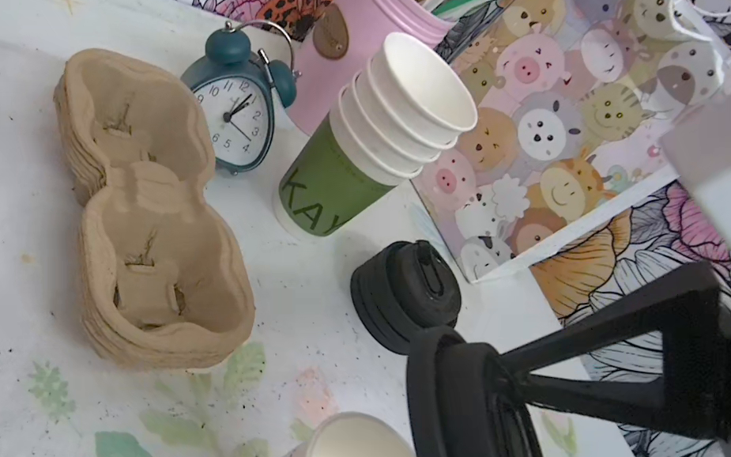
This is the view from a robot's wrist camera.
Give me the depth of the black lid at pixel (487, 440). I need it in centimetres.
Roughly 18 centimetres.
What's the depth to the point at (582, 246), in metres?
Roughly 0.85 metres.
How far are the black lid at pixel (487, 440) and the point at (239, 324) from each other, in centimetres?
Roughly 16 centimetres.
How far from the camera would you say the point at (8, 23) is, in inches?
Roughly 15 inches.
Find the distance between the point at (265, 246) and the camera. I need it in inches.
Roughly 18 inches.
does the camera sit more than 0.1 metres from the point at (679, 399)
Yep.
